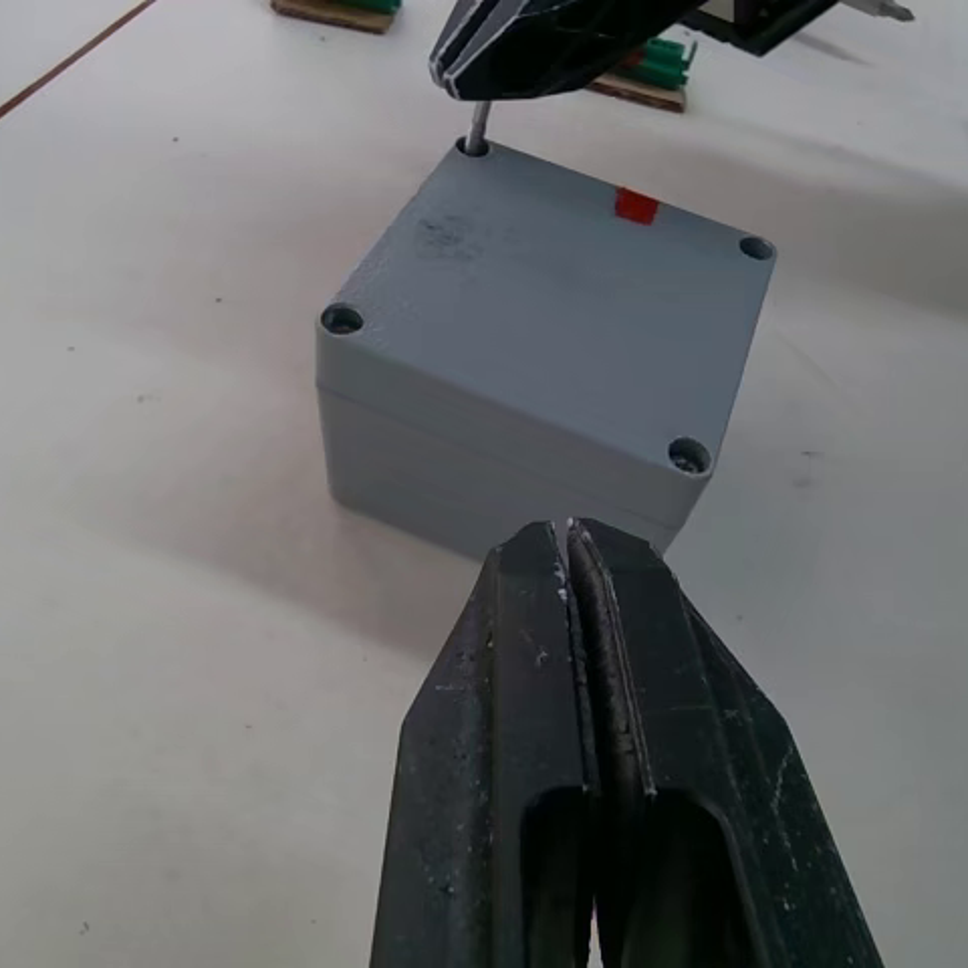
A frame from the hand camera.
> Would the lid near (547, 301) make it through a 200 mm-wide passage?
Yes.
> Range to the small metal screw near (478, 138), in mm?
Roughly 174 mm from the viewpoint.
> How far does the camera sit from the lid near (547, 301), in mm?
I'd say 151 mm.
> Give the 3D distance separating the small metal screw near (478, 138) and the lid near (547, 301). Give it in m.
Somewhere around 0.049 m.
